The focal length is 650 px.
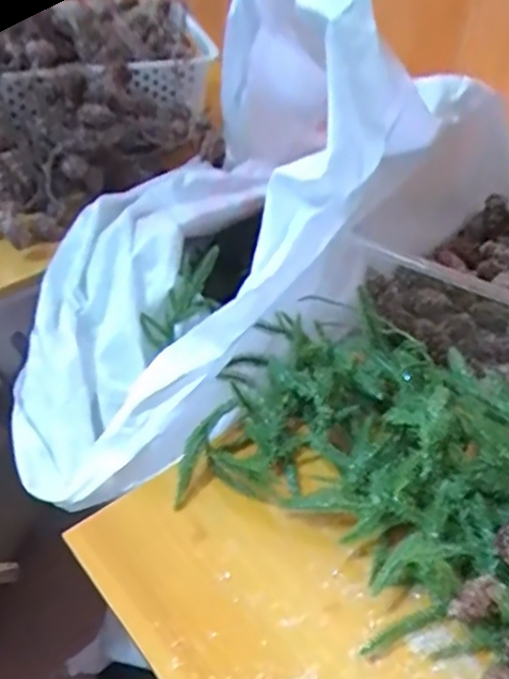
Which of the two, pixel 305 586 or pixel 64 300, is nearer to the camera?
pixel 305 586

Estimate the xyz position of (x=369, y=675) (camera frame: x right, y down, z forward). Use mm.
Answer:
(70, 204, 380)

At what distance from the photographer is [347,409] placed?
48.9 centimetres

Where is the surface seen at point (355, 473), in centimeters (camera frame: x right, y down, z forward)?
(7.2, 9.5, 45.6)

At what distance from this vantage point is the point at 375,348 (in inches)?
19.35

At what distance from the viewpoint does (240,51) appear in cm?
62.8

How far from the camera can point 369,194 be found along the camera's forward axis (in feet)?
1.60

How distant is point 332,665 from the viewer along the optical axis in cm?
38.4

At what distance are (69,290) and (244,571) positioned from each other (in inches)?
13.46

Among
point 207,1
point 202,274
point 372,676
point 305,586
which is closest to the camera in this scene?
point 372,676

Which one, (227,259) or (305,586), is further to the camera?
(227,259)

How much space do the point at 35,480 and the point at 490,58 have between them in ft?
2.09

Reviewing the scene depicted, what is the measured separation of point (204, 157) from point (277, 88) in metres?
0.11

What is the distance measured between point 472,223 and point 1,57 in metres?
0.50

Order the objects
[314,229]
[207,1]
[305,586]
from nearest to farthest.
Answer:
[305,586] < [314,229] < [207,1]

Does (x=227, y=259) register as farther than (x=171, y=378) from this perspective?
Yes

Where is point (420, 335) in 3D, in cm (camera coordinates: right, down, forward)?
(12.9, -0.2, 50.4)

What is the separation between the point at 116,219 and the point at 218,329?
0.23 meters

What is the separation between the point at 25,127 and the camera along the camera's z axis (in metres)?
0.74

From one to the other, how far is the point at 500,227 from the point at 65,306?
1.430ft

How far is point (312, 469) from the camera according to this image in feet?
1.63

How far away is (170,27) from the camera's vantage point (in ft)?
2.76

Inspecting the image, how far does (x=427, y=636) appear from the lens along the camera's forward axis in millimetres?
395
